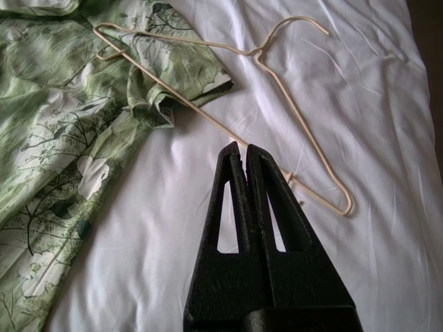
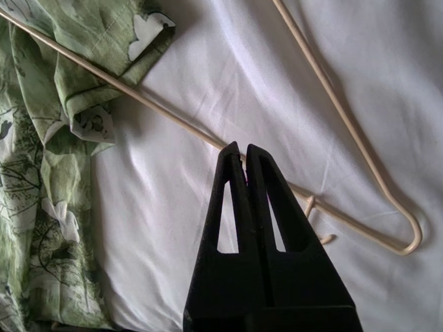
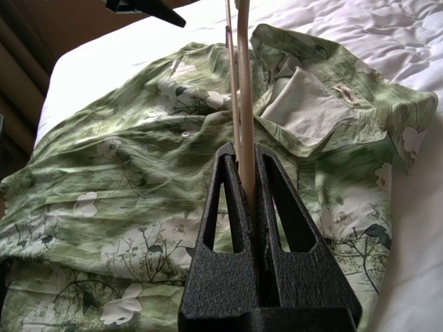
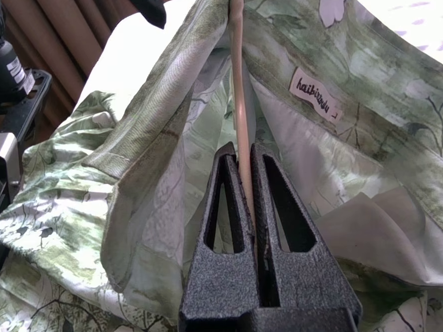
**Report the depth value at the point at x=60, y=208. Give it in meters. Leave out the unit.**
0.362

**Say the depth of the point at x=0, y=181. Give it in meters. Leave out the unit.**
0.481

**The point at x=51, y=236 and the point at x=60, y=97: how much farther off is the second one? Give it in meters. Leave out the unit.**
1.100

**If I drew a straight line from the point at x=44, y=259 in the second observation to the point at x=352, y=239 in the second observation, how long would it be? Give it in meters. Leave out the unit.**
0.271

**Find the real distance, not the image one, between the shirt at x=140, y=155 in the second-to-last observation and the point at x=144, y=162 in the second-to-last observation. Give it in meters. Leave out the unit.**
0.017

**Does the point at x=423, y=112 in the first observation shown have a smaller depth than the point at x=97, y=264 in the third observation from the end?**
no

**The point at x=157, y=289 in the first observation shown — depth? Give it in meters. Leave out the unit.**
0.300

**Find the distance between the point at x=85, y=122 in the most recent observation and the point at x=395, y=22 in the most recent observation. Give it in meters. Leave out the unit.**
0.464

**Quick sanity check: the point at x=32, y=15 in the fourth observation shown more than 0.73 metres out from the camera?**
yes

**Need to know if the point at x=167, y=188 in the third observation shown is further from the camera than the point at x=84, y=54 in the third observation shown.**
no

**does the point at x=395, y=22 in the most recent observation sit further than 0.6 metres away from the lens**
no

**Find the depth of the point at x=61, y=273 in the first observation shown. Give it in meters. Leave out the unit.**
0.302

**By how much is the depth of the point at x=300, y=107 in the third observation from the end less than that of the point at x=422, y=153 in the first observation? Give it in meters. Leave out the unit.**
0.187

